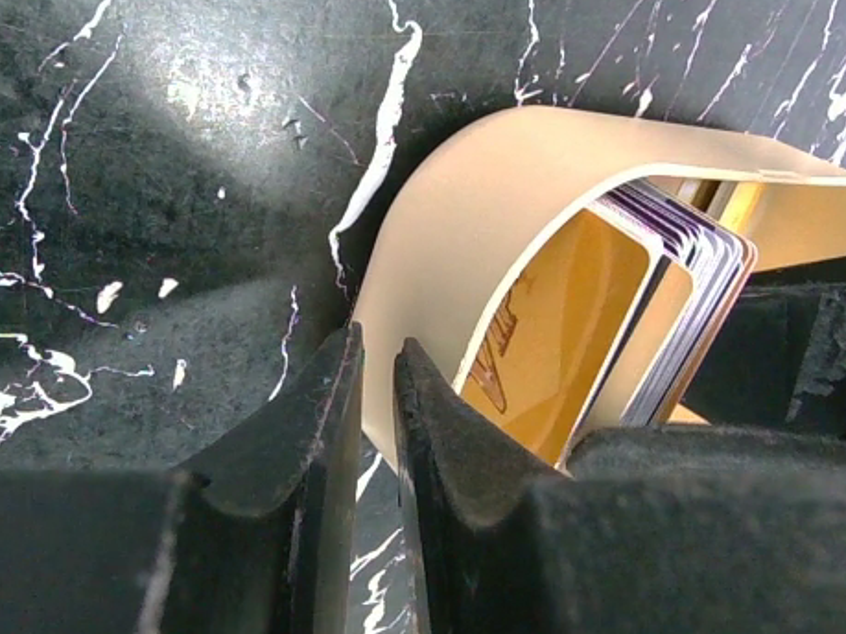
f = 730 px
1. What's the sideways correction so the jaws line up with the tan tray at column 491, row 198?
It's 2.2 centimeters right.
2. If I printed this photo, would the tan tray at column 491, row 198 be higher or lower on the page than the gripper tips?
In the photo, the tan tray at column 491, row 198 appears higher than the gripper tips.
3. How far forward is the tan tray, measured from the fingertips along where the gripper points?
1.8 centimeters ahead.
